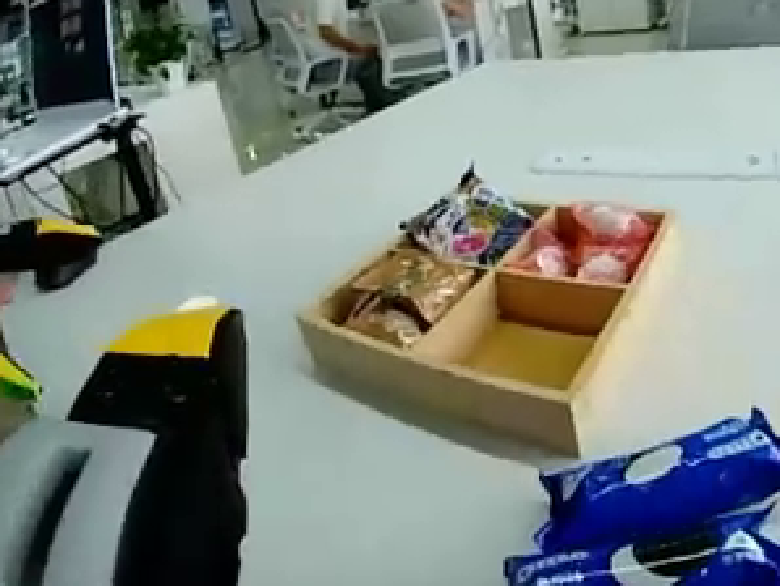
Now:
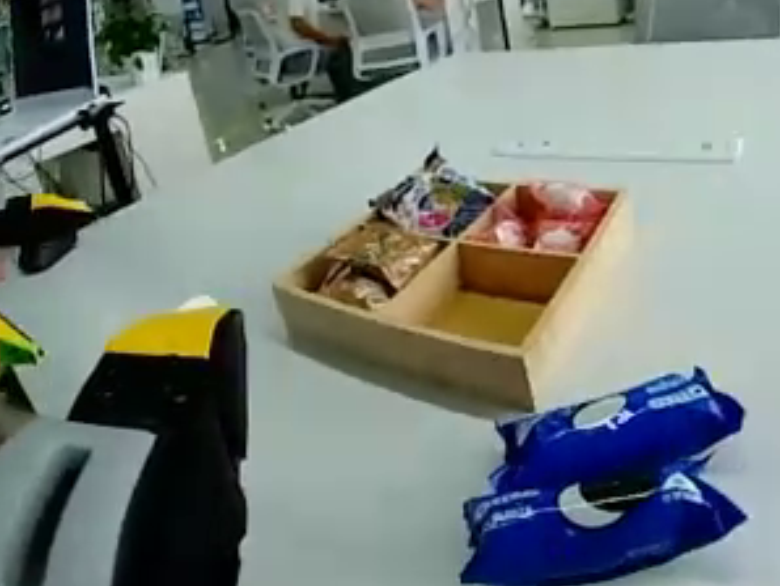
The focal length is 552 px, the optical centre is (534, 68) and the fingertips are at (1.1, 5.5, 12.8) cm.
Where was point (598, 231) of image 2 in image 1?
[645, 258]
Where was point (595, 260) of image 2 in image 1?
[643, 290]
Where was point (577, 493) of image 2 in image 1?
[630, 554]
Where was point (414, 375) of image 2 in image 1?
[450, 417]
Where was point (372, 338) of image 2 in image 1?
[405, 377]
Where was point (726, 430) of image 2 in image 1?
out of view
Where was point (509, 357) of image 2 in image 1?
[554, 401]
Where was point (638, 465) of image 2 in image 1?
[695, 521]
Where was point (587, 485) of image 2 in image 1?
[641, 546]
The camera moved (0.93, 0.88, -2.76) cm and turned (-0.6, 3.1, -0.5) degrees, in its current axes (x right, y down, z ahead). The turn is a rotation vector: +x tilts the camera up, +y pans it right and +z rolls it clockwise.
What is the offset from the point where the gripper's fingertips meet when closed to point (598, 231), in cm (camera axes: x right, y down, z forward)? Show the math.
Same point in image 1: (645, 258)
Lens distortion: too large to triangulate
Estimated depth: about 37.7 cm
Right of the camera: about 4.5 cm
Down from the camera: about 11.6 cm
From the fingertips = (right, down, depth) - fingertips = (4.5, 11.6, 37.7) - (1.1, 5.5, 12.8) = (3.4, 6.1, 24.9) cm
Between the fingers? no
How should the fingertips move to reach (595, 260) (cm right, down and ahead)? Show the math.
Same point in image 1: (643, 290)
Lens distortion: too large to triangulate
Estimated depth: about 35.8 cm
Right of the camera: about 4.2 cm
Down from the camera: about 13.1 cm
From the fingertips = (right, down, depth) - fingertips = (4.2, 13.1, 35.8) - (1.1, 5.5, 12.8) = (3.1, 7.6, 23.0) cm
Between the fingers? no
